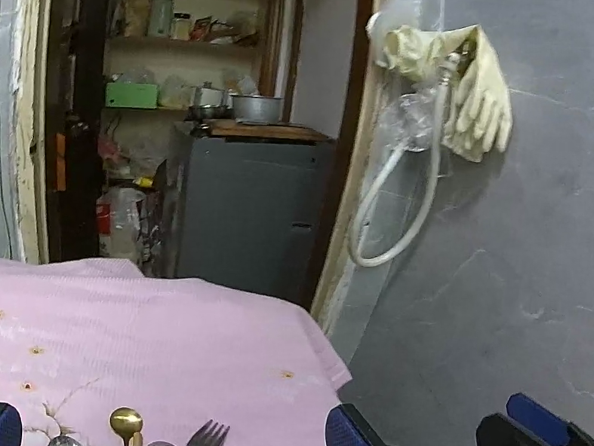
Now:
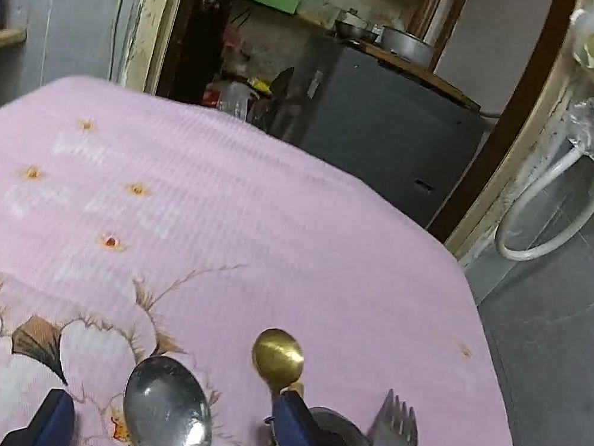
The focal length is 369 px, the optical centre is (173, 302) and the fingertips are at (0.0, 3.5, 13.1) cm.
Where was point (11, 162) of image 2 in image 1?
out of view
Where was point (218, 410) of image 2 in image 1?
out of view
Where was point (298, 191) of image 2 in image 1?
[138, 313]
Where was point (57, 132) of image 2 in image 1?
out of view
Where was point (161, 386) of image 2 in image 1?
out of view
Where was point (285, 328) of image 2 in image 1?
[126, 405]
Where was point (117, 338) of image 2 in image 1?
[40, 433]
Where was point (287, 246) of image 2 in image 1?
[128, 356]
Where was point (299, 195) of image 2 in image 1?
[138, 317]
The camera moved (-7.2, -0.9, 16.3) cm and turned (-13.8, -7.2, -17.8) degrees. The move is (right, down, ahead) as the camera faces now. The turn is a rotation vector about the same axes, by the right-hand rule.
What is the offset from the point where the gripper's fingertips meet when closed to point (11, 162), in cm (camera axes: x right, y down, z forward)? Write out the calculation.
Match in image 1: out of view, so can't triangulate
Estimated depth ≈ 20.6 cm
Right of the camera ≈ -10.4 cm
Down from the camera ≈ -8.9 cm
From the fingertips = (right, down, depth) - fingertips = (-10.4, -8.9, 20.6) - (0.0, 3.5, 13.1) = (-10.4, -12.4, 7.5) cm
Between the fingers? no
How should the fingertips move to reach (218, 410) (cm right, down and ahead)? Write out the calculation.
Match in image 1: out of view, so can't triangulate
Estimated depth ≈ 14.8 cm
Right of the camera ≈ 1.8 cm
Down from the camera ≈ 4.5 cm
From the fingertips = (right, down, depth) - fingertips = (1.8, 4.5, 14.8) - (0.0, 3.5, 13.1) = (1.8, 1.0, 1.7) cm
Between the fingers? maybe
